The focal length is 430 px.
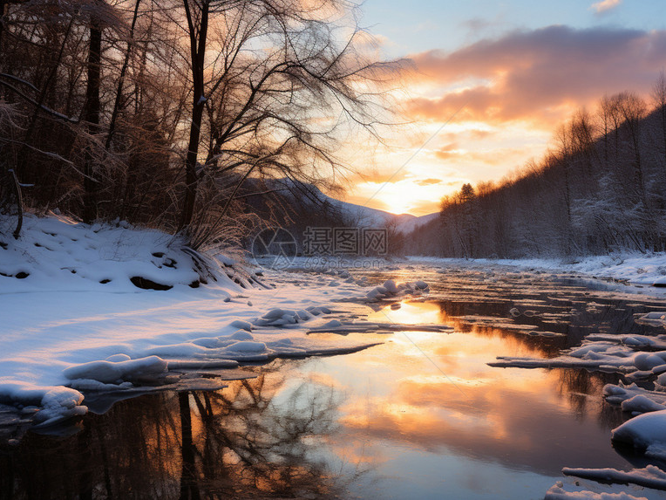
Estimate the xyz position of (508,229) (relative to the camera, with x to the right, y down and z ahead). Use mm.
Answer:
(24934, -2845, 61434)

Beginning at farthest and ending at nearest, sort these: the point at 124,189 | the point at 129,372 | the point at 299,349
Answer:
the point at 124,189 > the point at 299,349 > the point at 129,372

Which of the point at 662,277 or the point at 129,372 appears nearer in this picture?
the point at 129,372

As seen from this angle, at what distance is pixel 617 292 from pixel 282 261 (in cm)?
2838

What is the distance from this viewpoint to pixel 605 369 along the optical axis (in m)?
4.62

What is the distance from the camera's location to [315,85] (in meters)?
9.52

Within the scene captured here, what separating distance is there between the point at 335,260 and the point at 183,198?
35079 millimetres

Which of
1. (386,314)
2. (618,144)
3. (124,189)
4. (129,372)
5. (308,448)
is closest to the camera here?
(308,448)

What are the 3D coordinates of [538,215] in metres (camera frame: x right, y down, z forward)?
(23.48, -3.89, 49.60)

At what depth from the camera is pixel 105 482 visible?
2.08 m

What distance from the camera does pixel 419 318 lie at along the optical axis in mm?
8054

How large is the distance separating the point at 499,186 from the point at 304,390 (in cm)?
8275

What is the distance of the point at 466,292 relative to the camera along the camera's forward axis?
45.2ft

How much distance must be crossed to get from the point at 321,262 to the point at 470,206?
41.7 meters

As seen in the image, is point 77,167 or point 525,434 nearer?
point 525,434

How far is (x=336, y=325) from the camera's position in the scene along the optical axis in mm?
6708

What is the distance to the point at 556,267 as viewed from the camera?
1400 inches

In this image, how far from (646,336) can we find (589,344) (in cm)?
128

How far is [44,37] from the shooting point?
24.5 feet

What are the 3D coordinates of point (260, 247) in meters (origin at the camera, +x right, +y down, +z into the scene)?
(-8.77, -0.31, 50.97)

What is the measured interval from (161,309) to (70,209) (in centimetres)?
579

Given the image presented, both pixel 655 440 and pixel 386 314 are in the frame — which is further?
pixel 386 314

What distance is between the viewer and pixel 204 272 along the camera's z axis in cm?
900
